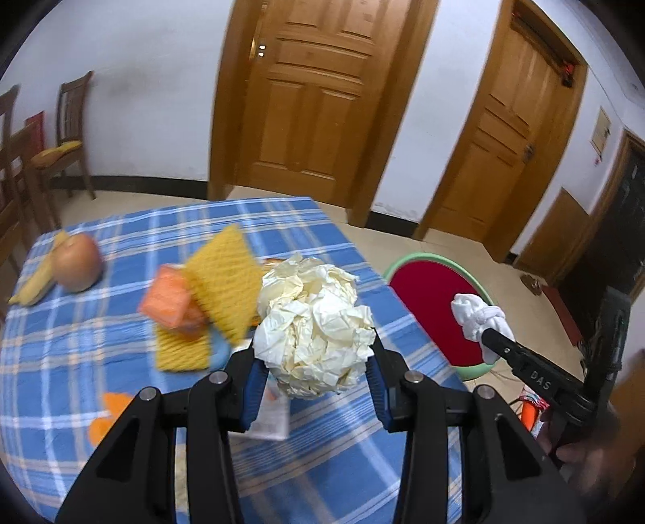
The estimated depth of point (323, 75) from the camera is 110.0 centimetres.
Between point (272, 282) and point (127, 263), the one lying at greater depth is point (127, 263).
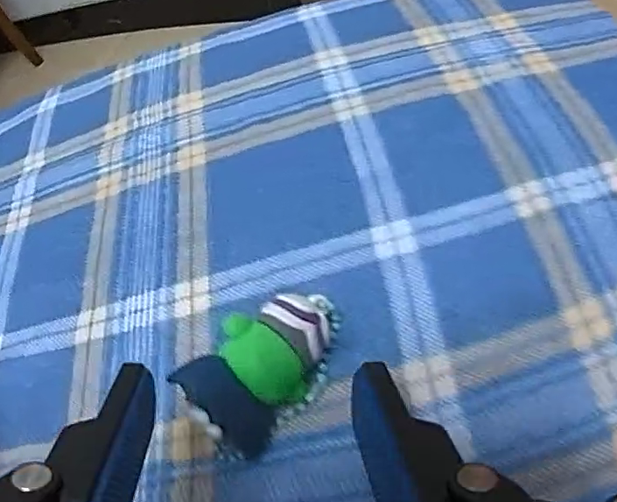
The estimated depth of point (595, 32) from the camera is 21.1 centimetres.
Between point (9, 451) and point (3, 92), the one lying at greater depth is point (3, 92).
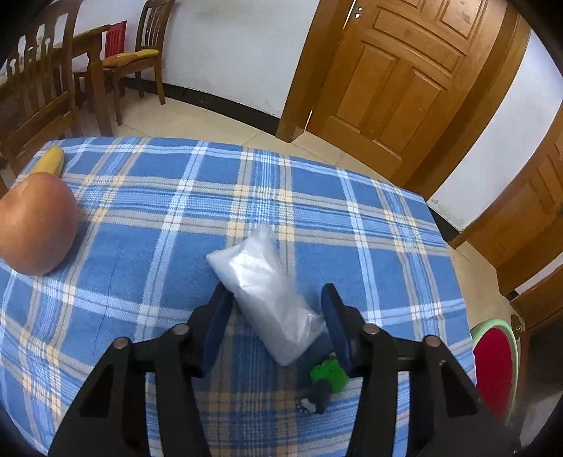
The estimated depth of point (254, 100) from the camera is 113.4 centimetres.
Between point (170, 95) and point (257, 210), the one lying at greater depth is point (170, 95).
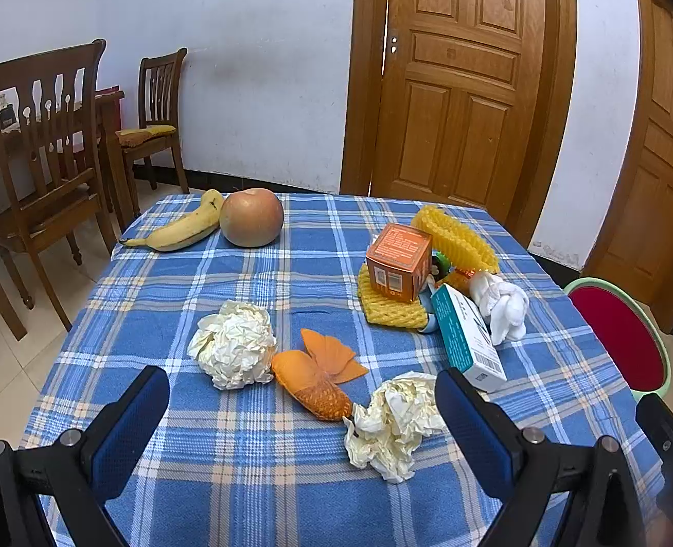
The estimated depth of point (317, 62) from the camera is 121.9 centimetres.
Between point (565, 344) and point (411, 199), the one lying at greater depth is point (411, 199).
